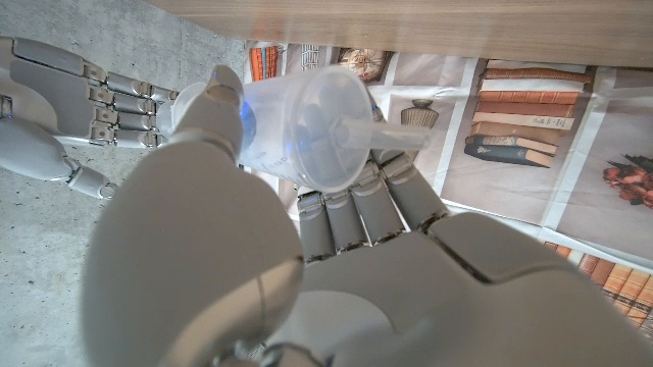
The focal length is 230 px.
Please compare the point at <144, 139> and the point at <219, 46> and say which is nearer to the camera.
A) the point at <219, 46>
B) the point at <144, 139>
B
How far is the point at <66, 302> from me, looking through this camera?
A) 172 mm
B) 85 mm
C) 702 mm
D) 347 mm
C
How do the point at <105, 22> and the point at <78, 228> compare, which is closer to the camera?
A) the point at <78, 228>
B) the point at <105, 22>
B
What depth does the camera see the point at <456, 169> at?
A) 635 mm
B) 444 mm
B
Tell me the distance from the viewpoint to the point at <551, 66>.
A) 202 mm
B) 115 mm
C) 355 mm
C
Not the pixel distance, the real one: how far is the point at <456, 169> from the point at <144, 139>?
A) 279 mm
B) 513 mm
B
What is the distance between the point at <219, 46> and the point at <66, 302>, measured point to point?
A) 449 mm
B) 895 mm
B
